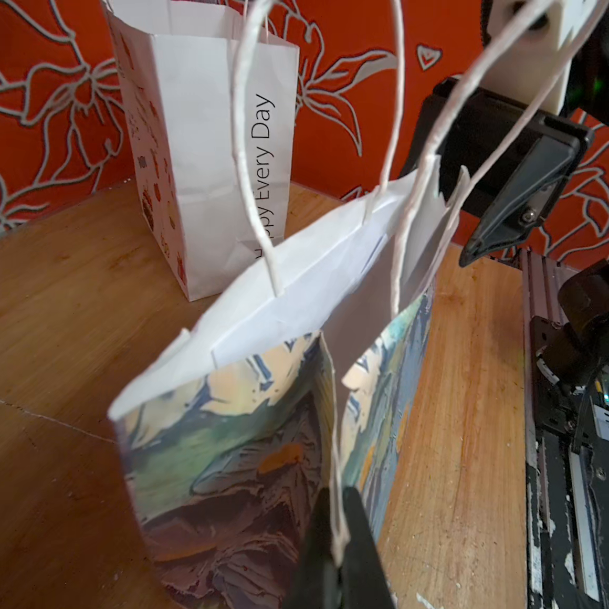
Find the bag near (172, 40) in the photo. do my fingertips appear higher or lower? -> lower
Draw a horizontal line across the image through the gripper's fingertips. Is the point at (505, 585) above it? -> no
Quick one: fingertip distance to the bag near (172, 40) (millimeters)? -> 352 millimeters
